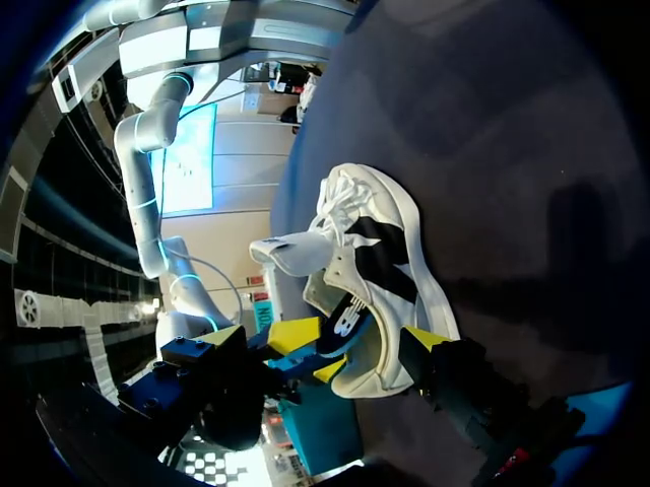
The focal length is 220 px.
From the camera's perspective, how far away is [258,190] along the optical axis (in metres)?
2.300

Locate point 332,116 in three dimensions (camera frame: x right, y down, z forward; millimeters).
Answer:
(19, -270, 378)

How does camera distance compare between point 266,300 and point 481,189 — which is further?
point 266,300

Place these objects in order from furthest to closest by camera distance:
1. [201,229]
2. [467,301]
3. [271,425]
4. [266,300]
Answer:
[271,425], [201,229], [266,300], [467,301]

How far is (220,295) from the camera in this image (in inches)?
82.12

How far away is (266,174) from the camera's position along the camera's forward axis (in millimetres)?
2457

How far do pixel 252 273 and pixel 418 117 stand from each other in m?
2.239

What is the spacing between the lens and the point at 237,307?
214.7 cm

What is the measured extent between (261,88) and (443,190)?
3113 millimetres

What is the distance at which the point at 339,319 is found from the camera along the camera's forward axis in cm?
17.3

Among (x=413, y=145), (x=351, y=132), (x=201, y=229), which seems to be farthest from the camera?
(x=201, y=229)

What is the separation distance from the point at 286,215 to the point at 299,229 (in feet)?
0.506

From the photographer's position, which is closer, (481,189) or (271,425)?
(481,189)

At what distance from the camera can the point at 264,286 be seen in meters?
2.010

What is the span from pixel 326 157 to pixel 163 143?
42.4cm

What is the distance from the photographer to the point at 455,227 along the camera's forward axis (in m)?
0.174

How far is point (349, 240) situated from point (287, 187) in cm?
58.8

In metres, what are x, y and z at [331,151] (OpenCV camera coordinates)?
(0.017, -0.194, 0.398)

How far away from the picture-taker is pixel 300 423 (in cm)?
32.8

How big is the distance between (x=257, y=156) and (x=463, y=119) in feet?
8.868

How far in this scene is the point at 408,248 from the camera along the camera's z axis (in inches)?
7.45

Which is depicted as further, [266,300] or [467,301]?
[266,300]

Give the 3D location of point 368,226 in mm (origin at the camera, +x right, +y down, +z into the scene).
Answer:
(44, -21, 206)
